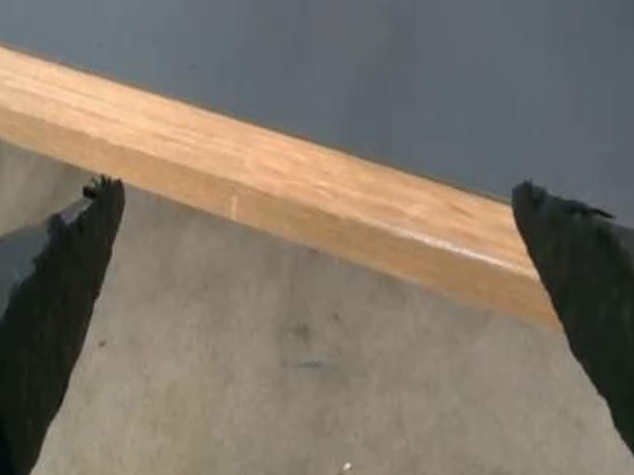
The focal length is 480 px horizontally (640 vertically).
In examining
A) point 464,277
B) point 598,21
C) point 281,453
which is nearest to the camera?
point 464,277

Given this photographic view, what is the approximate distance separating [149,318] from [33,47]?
819 millimetres

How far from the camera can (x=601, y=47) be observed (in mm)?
282

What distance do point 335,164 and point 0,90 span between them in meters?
0.19

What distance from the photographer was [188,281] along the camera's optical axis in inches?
42.26

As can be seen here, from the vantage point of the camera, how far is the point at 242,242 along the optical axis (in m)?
1.12

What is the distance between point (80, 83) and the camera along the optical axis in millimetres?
257

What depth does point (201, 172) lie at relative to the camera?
9.39 inches

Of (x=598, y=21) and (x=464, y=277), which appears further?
(x=598, y=21)

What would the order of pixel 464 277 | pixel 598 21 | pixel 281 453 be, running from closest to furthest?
pixel 464 277 → pixel 598 21 → pixel 281 453

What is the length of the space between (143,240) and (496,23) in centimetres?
98.2

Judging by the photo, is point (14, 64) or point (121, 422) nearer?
point (14, 64)

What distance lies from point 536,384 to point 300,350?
1.552 feet

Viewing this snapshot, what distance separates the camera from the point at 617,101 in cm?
26.3

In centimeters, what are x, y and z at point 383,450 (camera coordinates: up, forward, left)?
(-30.3, 94.0, -12.2)

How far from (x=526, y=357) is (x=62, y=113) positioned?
3.247 ft

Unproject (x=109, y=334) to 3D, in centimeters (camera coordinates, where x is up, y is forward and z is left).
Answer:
(-15.8, 101.3, 44.8)

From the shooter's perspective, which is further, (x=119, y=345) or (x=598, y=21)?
(x=119, y=345)

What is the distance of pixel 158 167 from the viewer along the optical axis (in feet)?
0.81

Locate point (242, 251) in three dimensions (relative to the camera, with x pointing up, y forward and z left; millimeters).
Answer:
(-24, 1113, 176)

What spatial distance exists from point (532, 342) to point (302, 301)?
48.2cm

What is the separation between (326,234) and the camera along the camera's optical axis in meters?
0.24

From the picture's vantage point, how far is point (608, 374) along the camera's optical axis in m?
0.10
